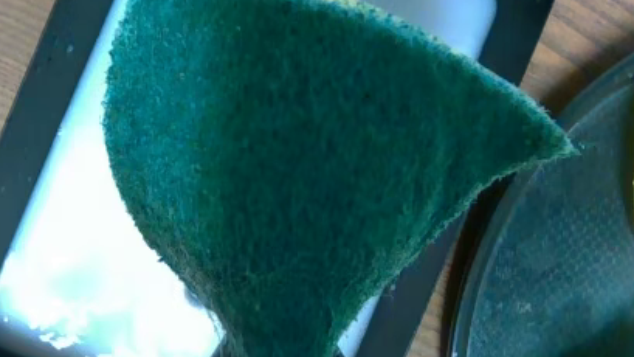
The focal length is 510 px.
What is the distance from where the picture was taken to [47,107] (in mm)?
210

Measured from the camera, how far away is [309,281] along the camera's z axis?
7.1 cm

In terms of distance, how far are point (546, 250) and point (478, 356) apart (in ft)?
0.21

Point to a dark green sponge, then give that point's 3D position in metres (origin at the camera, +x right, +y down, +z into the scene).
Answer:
(304, 165), at (-0.002, -0.002, 0.068)

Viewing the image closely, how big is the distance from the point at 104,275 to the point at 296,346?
0.19 meters

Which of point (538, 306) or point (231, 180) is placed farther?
point (538, 306)

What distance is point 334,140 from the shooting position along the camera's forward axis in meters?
0.07

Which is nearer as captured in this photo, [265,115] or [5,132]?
[265,115]

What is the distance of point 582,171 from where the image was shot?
26.6cm

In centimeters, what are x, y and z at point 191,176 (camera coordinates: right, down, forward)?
(-1.8, 0.0, 6.9)

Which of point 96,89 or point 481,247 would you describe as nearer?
point 96,89

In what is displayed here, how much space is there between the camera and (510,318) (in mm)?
263

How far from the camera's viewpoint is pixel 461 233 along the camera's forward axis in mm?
257

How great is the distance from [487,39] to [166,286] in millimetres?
198

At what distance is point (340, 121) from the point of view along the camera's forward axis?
0.223ft

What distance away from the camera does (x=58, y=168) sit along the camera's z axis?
22.6 centimetres

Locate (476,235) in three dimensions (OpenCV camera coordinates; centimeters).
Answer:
(7.9, 2.8, 26.0)

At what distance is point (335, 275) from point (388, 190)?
0.01m
